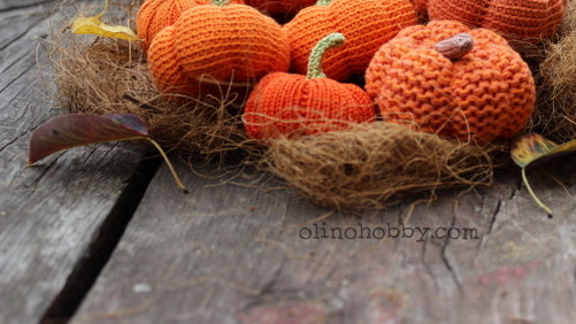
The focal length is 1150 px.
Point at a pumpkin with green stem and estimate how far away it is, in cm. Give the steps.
Pixel: (305, 100)
Endpoints: (243, 115), (361, 89)
Apparent span = √((361 - 243)² + (115 - 89)²) = 121 px
True span ≈ 6.2 cm
Distance from the camera = focal length × true span / apparent span = 1150 × 6.2 / 121 = 58.9 cm
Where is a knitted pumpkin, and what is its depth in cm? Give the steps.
Pixel: (452, 82)
Endpoints: (369, 66), (535, 98)
Apparent span = √((535 - 369)² + (98 - 66)²) = 169 px
True span ≈ 8.6 cm
Distance from the camera = focal length × true span / apparent span = 1150 × 8.6 / 169 = 58.5 cm
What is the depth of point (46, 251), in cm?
54.6
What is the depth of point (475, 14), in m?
0.627
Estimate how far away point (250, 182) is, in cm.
59.3
